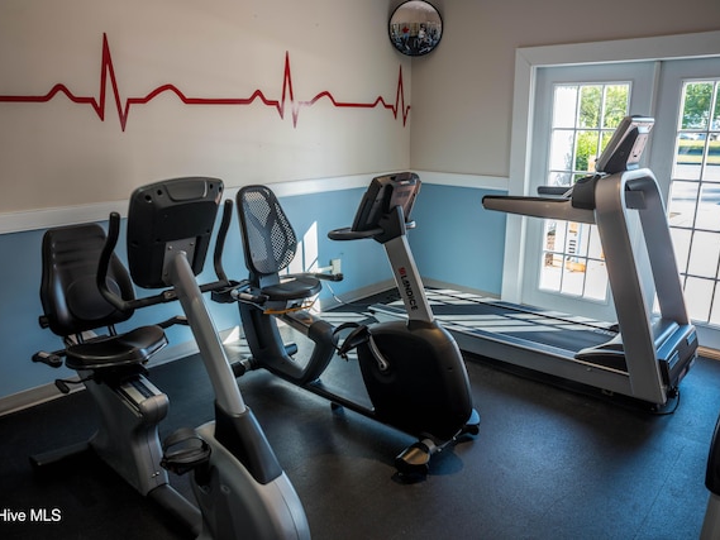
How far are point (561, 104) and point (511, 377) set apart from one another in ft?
7.11

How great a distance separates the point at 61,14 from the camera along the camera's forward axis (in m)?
2.98

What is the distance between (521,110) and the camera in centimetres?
439

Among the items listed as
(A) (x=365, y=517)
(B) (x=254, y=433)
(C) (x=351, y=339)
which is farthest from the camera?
(C) (x=351, y=339)

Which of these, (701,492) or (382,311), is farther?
(382,311)

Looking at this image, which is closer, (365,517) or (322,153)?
(365,517)

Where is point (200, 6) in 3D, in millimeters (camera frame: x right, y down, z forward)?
(-1020, -1683, 3542)

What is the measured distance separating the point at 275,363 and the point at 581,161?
2.73m

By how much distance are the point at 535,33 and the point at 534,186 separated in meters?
1.15

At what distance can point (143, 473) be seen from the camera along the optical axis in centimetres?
237

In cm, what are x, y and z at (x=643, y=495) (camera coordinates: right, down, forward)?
(123, 98, 244)

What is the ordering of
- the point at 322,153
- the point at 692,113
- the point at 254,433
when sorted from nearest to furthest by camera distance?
the point at 254,433, the point at 692,113, the point at 322,153

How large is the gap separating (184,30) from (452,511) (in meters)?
3.15

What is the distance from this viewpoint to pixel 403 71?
16.4 feet

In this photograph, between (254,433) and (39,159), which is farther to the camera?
(39,159)

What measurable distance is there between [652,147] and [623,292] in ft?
4.92

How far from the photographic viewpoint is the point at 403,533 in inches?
87.3

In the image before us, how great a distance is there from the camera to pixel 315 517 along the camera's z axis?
7.54 feet

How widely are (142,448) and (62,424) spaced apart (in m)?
0.94

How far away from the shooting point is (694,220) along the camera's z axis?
381 centimetres

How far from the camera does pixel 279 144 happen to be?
164 inches

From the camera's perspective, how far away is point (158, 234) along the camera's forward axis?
1.78 metres

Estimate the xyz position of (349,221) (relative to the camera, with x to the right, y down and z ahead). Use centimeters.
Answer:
(-9, -42, 484)
